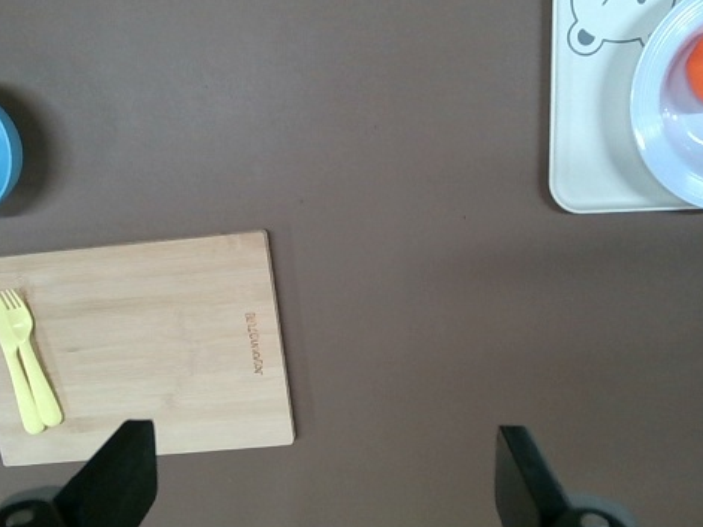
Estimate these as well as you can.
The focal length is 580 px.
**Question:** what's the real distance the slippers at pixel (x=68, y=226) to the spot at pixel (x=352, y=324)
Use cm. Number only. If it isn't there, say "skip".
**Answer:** skip

**Question:** Locate the cutting board with one point. If it isn't there, say "skip".
**Answer:** (x=135, y=338)

**Question:** If I'm looking through this camera, how far away is the spot at pixel (x=578, y=524) in cm? Number only.
**Answer:** 10.6

